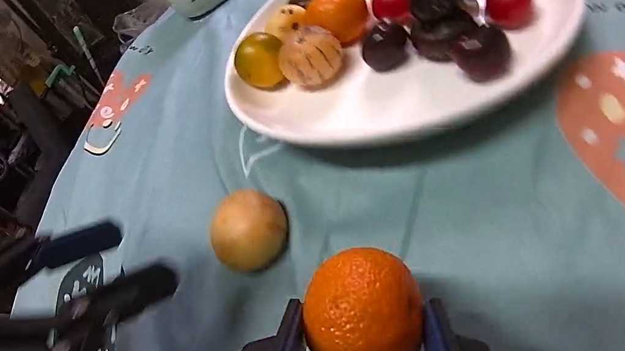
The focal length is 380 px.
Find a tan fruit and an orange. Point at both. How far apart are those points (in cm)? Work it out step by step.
Tan fruit: pixel (248, 230), depth: about 18.4 cm
Orange: pixel (363, 313), depth: about 10.4 cm
Gap in the image plane: about 6.3 cm
Depth gap = 18.4 - 10.4 = 8.0 cm
Total distance = sqrt(gap in the image plane^2 + depth gap^2) = sqrt(6.3^2 + 8.0^2) = 10.2 cm
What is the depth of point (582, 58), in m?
0.180
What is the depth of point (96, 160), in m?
0.351
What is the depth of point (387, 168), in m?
0.196
